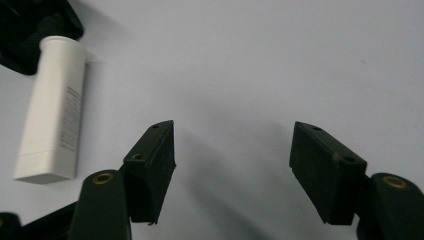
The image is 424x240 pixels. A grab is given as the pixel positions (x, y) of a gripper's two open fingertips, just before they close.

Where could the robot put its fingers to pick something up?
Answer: [[21, 122], [101, 112]]

